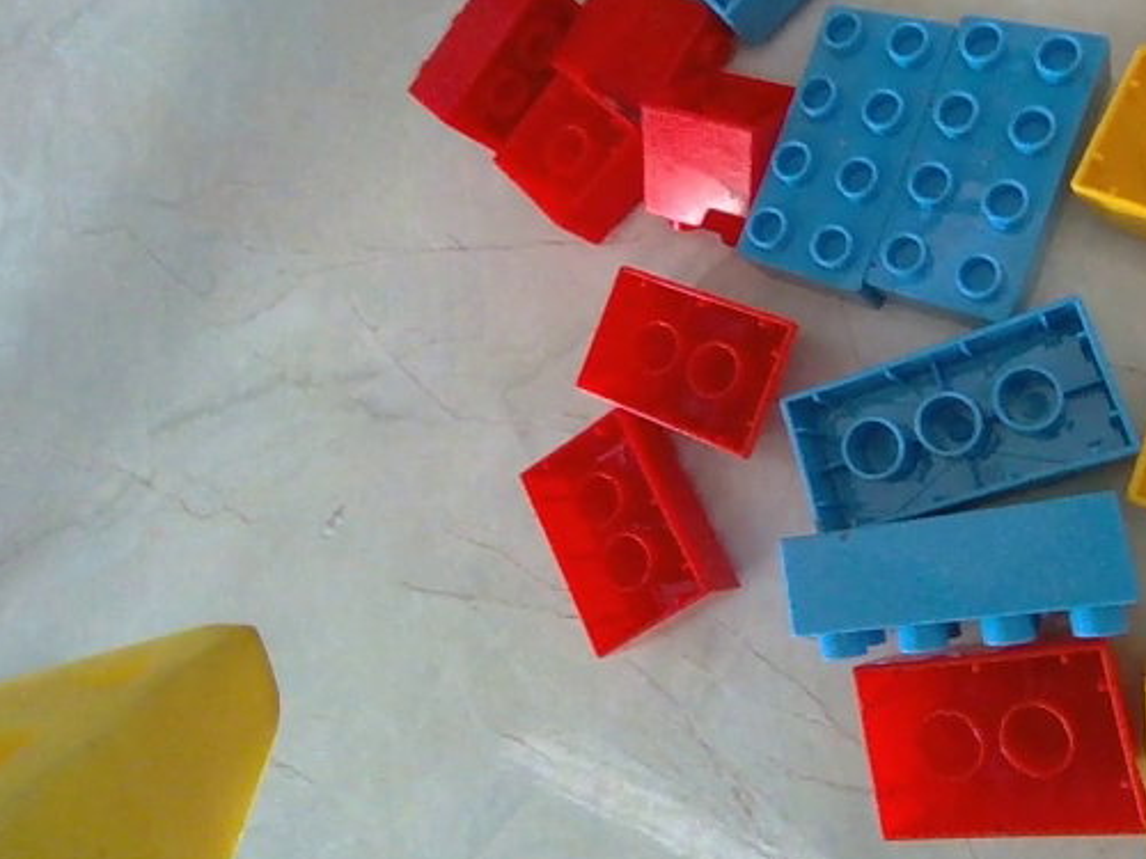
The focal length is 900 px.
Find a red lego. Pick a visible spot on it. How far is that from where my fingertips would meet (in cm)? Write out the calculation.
Where the fingertips would meet: pixel (718, 667), depth ~ 9.3 cm
Red lego: pixel (636, 544), depth ~ 20.9 cm
Forward = object depth - fingertip depth = 20.9 - 9.3 = 11.6 cm
Right of the fingertips ~ -1.7 cm
Down from the fingertips ~ 1.5 cm
Distance = sqrt(forward**2 + right**2 + down**2) = sqrt(11.6**2 + (-1.7)**2 + 1.5**2) = 11.8 cm
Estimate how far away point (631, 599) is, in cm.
20.5
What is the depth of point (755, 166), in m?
0.207
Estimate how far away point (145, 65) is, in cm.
35.6
